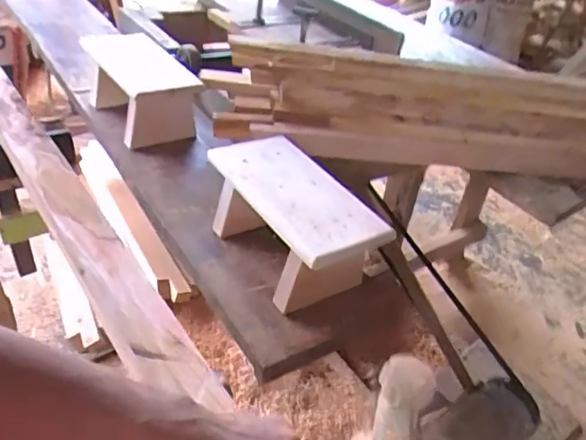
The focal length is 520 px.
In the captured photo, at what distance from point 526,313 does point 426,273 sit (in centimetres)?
40.4

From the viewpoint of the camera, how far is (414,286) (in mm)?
1602

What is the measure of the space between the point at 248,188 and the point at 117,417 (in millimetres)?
617

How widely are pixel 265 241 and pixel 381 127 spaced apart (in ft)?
1.122

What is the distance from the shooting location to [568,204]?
1.070 m

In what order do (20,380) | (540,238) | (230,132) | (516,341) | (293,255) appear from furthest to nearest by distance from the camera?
(540,238) → (516,341) → (230,132) → (293,255) → (20,380)

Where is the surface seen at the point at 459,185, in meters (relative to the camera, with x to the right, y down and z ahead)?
(0.770, -0.160, 2.407)

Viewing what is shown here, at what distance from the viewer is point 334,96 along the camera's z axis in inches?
40.75

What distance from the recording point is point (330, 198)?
927mm

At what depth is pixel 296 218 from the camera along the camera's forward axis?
0.815 metres

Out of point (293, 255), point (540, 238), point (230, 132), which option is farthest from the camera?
point (540, 238)

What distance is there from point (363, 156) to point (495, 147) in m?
0.291

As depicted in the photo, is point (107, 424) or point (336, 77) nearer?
point (107, 424)

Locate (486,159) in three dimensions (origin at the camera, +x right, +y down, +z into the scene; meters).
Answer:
(0.429, -0.135, 1.157)

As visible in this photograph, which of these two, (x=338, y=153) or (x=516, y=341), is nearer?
(x=338, y=153)

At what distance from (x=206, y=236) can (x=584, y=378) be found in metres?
1.392

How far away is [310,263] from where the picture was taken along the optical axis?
2.531ft

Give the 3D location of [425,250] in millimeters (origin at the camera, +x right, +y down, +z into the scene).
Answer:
(466, 106, 1833)

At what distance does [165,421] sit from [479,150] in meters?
0.978

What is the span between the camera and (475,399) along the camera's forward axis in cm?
117.0

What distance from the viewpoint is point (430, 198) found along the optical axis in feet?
7.687

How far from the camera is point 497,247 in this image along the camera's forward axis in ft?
6.939
